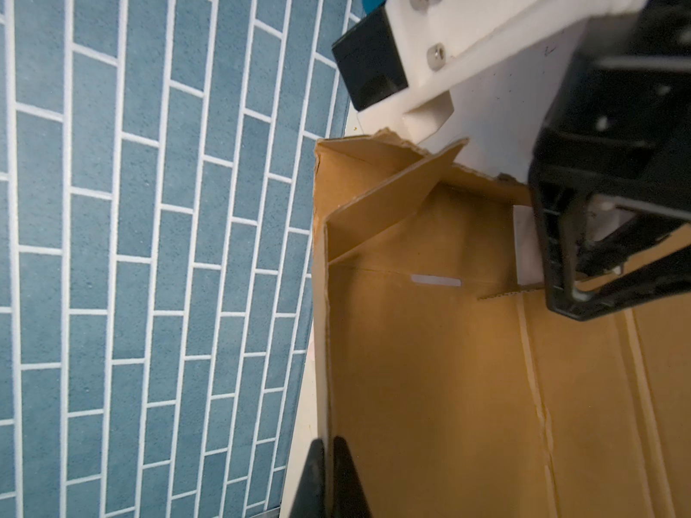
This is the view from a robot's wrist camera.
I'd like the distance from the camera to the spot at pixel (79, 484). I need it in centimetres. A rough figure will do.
33
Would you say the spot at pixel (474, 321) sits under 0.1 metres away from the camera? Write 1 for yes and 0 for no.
0
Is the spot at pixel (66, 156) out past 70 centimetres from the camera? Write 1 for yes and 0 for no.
0
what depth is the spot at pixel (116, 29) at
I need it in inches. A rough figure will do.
12
